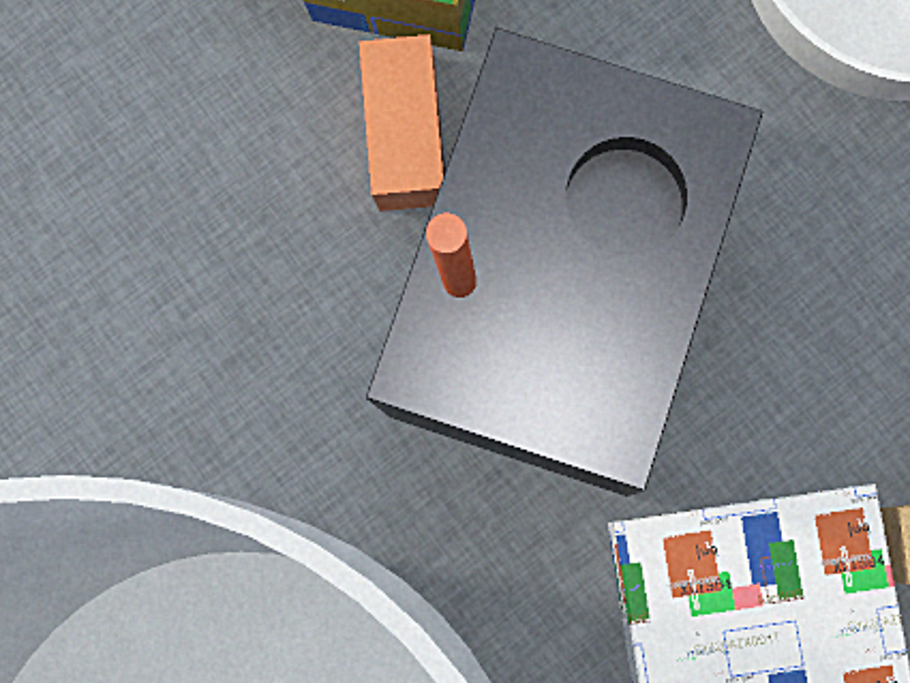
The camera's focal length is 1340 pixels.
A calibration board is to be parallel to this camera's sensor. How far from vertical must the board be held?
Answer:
around 82°
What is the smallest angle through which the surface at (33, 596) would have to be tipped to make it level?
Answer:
around 83°
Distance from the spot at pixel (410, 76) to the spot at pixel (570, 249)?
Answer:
around 11cm
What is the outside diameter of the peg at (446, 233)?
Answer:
around 1cm
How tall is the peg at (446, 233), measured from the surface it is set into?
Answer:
around 7cm
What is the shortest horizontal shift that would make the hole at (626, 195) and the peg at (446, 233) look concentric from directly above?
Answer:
around 6cm
